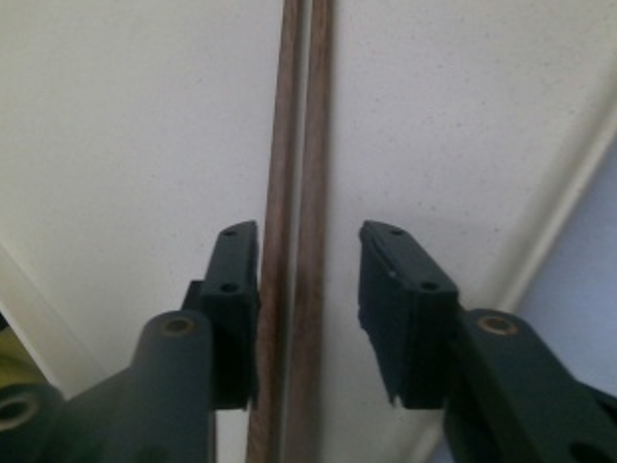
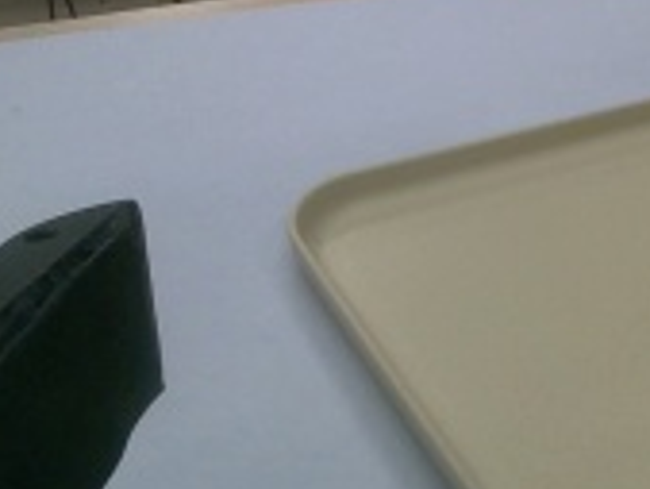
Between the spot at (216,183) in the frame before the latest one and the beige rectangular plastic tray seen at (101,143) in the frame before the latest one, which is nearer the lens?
the spot at (216,183) in the frame before the latest one
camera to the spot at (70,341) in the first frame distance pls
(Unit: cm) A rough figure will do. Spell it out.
sixteen centimetres
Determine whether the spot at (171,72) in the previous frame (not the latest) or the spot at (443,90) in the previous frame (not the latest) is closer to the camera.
the spot at (443,90) in the previous frame (not the latest)
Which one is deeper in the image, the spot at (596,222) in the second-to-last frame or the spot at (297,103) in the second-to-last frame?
the spot at (297,103) in the second-to-last frame
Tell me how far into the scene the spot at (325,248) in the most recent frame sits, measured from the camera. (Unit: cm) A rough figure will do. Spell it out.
twenty-nine centimetres
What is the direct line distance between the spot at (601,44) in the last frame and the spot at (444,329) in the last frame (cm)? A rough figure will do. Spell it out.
twenty-six centimetres
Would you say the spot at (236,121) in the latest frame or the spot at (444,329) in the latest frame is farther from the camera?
the spot at (236,121) in the latest frame
